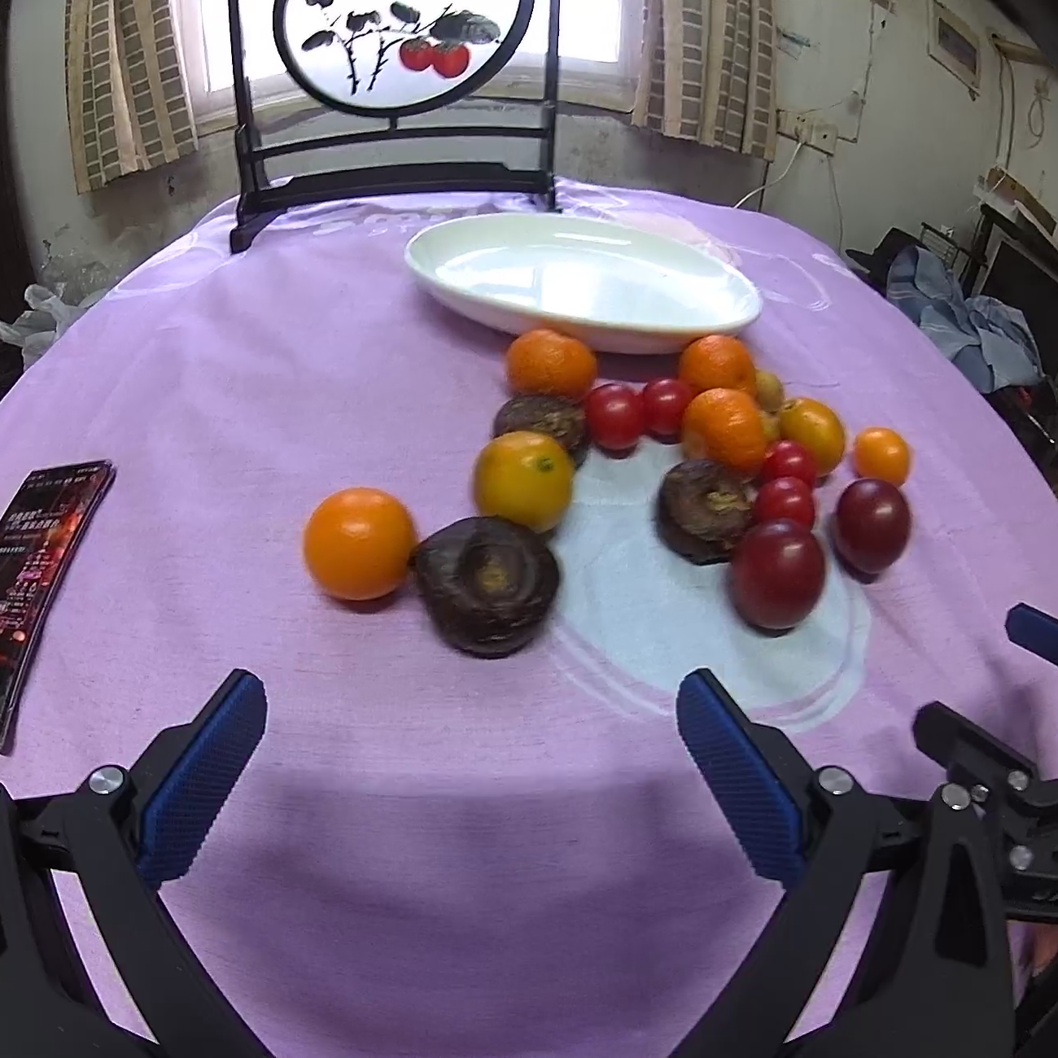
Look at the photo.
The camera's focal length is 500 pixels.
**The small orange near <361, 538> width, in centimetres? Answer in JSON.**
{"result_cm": 3.5}

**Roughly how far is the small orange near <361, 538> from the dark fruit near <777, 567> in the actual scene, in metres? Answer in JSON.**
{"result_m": 0.137}

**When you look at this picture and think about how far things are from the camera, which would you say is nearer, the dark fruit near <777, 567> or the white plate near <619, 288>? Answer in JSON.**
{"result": "dark fruit"}

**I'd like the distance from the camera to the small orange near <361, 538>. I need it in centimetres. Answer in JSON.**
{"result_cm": 15.3}

